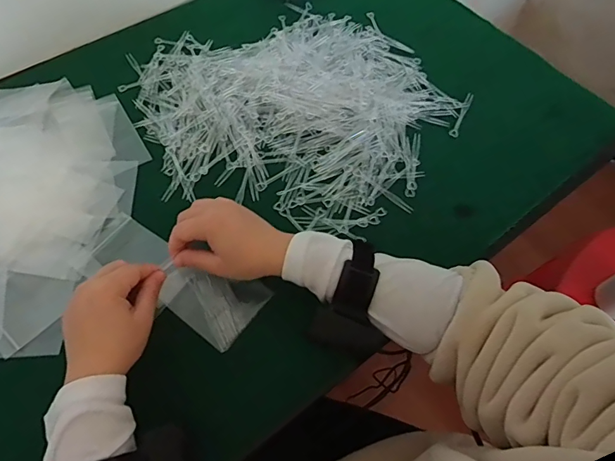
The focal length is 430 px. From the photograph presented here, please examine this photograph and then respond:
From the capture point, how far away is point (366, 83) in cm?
58.9

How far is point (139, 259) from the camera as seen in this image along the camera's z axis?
481mm

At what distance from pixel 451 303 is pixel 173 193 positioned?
343mm

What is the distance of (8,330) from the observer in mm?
427

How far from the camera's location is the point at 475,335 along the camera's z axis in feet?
1.192

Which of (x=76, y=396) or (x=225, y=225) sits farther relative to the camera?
(x=225, y=225)

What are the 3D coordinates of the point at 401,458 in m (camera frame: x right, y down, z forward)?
(0.107, 0.258, 0.486)

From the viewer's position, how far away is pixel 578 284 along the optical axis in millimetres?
789

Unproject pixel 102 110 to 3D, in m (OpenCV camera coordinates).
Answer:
(-0.271, -0.159, 0.578)

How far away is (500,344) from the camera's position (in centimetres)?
34.2

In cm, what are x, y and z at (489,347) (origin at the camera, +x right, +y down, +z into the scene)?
(14.8, 9.5, 34.9)

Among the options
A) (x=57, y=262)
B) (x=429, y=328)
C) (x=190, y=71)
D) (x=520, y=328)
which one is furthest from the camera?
(x=190, y=71)

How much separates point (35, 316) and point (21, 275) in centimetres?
5.1

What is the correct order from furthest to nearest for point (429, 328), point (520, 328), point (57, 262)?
point (57, 262) → point (429, 328) → point (520, 328)

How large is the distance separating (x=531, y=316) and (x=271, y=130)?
37.7 centimetres

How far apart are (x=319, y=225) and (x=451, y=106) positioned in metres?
0.261

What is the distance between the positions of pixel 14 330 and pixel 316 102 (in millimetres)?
424

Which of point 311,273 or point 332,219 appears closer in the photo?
point 311,273

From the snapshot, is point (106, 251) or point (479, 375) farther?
point (106, 251)

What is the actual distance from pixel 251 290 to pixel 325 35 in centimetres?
40.7

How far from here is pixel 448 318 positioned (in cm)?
38.6

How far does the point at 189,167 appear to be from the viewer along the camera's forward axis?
1.785 feet

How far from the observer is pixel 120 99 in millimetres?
591
